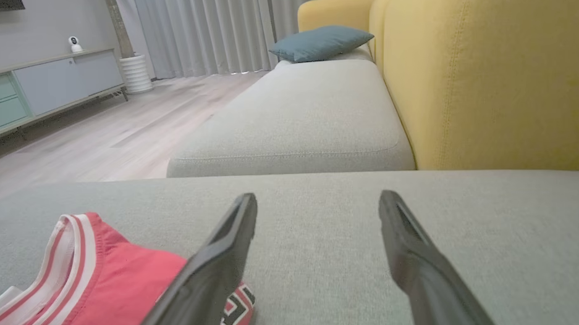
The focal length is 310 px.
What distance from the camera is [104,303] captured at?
0.21 meters

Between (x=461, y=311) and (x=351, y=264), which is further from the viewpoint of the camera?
(x=351, y=264)

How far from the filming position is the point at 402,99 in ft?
2.62

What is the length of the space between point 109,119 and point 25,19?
1059 mm

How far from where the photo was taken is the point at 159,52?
402.3 centimetres

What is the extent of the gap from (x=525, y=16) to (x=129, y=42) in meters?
3.70

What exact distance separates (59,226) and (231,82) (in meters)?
3.20

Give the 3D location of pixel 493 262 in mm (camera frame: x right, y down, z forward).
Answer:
(180, 88, 249)

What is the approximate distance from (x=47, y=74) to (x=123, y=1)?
172.3cm

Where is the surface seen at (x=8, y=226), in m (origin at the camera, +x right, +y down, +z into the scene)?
(-0.396, 0.091, 0.441)

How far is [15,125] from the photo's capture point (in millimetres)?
2107

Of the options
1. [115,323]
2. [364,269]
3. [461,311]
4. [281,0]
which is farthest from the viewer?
[281,0]

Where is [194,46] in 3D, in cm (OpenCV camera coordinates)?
(-116.1, -142.2, 389.8)

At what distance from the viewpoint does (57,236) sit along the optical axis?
27.1 cm

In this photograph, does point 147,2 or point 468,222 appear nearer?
point 468,222

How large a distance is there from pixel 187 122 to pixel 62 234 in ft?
6.58

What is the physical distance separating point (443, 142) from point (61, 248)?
0.55 metres

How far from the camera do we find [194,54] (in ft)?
12.92

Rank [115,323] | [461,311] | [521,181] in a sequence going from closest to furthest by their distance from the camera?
[461,311] → [115,323] → [521,181]

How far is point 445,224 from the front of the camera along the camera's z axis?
0.30m

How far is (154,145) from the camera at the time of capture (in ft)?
6.00

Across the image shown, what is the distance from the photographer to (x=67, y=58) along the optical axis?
250.6 cm

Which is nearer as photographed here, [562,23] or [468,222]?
[468,222]
